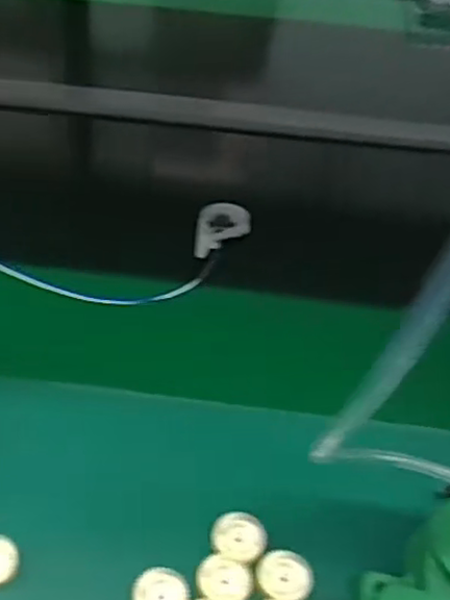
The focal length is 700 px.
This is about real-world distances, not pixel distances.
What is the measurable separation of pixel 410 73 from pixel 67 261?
2.278 ft

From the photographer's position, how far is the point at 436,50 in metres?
1.231

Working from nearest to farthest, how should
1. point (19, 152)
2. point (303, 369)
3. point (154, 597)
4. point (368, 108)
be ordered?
point (154, 597) < point (303, 369) < point (19, 152) < point (368, 108)

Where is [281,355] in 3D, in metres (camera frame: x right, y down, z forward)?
(0.063, 0.065, 0.808)

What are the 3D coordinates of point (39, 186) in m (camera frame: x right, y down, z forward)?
(-0.336, -0.202, 1.245)

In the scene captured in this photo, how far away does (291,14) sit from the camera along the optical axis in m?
1.309

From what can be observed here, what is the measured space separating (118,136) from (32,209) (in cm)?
20.6

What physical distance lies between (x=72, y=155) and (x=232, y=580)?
997 mm

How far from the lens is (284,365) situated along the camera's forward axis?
0.806 m

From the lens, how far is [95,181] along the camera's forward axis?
1.298 metres

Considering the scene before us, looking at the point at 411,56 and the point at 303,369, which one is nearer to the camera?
the point at 303,369

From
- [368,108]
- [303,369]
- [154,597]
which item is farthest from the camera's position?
[368,108]

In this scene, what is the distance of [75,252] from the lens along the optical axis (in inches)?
51.73

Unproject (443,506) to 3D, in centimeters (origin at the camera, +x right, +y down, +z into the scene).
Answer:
(13.5, 13.0, 44.3)

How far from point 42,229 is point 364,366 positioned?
72.5cm

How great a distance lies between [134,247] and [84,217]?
4.35 inches

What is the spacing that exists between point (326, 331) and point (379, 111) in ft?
2.333

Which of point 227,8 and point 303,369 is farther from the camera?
point 227,8

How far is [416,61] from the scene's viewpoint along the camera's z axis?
4.154 feet

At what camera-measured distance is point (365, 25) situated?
1285 mm

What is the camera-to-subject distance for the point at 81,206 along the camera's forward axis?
130.3 centimetres

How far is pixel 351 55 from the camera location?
1353mm

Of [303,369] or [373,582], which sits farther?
[303,369]
